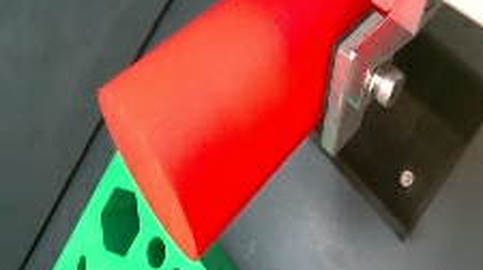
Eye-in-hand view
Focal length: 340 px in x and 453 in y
the cylinder located at (x=202, y=121) max extent	9.6 centimeters.
